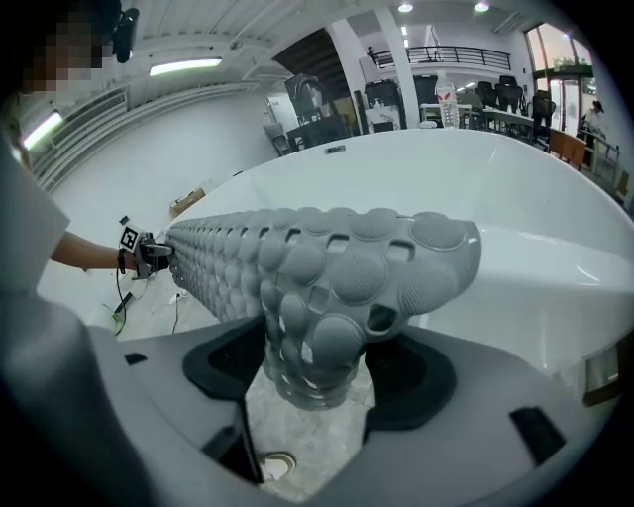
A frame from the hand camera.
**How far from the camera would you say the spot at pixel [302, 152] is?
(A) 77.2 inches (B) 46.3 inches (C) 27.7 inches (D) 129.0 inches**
C

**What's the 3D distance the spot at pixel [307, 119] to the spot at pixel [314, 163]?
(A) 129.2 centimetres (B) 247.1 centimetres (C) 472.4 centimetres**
B

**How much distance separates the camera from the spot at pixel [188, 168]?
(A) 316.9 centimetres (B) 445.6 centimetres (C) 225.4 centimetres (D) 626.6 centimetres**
C

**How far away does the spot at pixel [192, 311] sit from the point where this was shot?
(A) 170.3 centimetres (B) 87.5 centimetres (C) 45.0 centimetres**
B

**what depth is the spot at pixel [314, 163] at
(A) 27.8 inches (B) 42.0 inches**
A

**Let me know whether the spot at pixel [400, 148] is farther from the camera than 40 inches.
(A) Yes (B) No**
B

